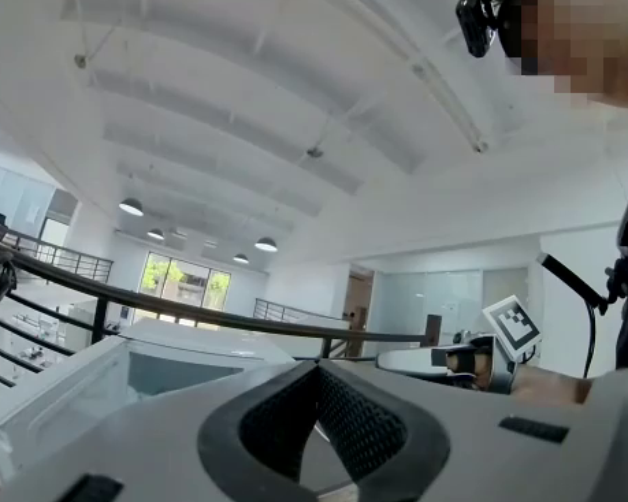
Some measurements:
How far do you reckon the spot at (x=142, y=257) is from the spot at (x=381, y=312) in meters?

7.58

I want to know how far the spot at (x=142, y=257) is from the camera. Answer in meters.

5.69

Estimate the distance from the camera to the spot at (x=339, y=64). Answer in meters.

1.93

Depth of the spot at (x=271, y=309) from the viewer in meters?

6.42

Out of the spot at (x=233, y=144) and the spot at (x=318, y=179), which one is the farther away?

spot at (x=318, y=179)

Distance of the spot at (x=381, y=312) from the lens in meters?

5.36

